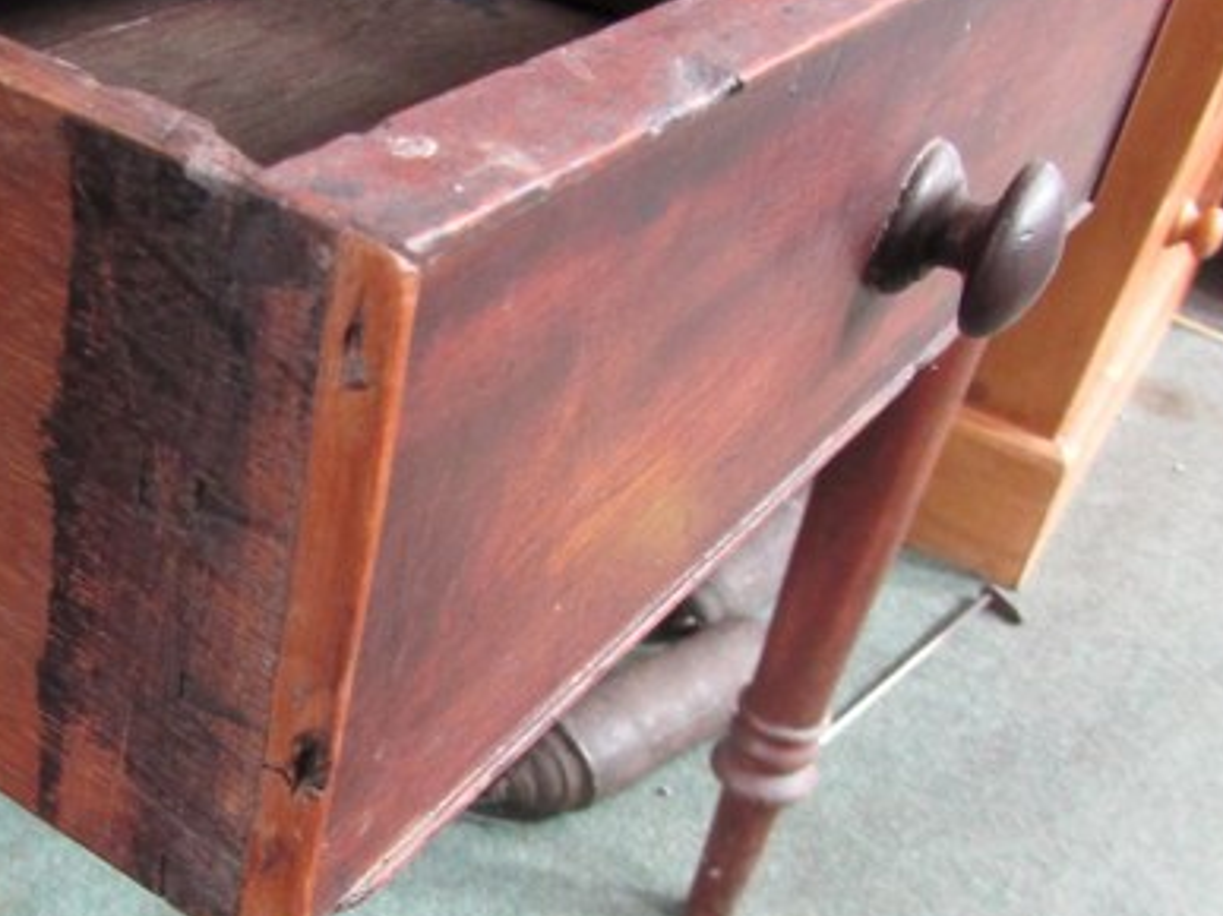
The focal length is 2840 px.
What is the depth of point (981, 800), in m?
1.50
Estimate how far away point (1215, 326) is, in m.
2.17
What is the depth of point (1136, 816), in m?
1.51
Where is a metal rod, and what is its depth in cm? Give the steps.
Position in the image: (921, 655)
Edges: (816, 740), (1003, 592)
Size in pixels = sqrt((1003 - 816)^2 + (740 - 592)^2) = 238 px
Actual size ≈ 14.3 cm
Distance = focal length * actual size / size in pixels = 2840 * 14.3 / 238 = 170.6 cm
